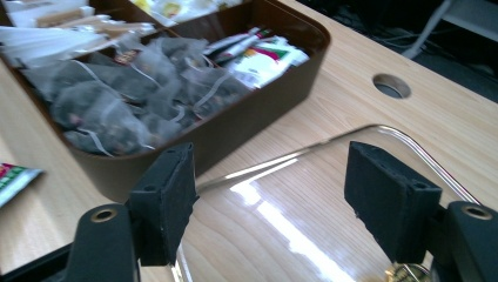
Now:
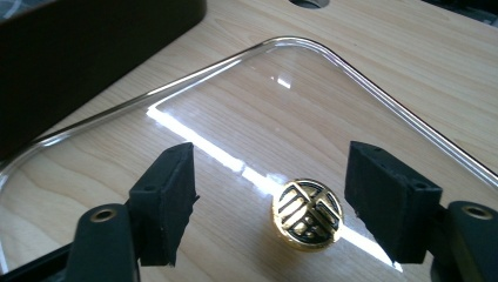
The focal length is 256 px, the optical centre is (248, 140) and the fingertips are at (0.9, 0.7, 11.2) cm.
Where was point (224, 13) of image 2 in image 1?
[324, 93]
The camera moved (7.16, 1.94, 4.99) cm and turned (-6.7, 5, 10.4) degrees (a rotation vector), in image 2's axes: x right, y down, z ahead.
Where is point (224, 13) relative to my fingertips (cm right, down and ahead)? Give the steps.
Same point in image 1: (324, 93)
Lens distortion: small
With the camera's turn undone = (324, 93) rotated by (6.7, -5, -10.4) degrees = (290, 51)
Disparity in x = 290 - 224 = 66 px
Pixels from centre = 290 - 248 = 42 px
Depth = (focal length * move right - pixels from centre * move ahead) / disparity = (256 * 7.16 - 42 * 4.99) / 66 = (1832.96 - 209.58) / 66 = 1623.38 / 66 = 24.6 cm
Right of the camera = (x - centre x) * depth / focal length = (224 - 248) * 24.6 / 256 = -2.3 cm
Down from the camera = (y - centre y) * depth / focal length = (13 - 140) * 24.6 / 256 = -12.2 cm
From the fingertips = (right, down, depth) - fingertips = (-2.3, -12.2, 24.6) - (0.9, 0.7, 11.2) = (-3.2, -12.9, 13.4) cm
Between the fingers? no
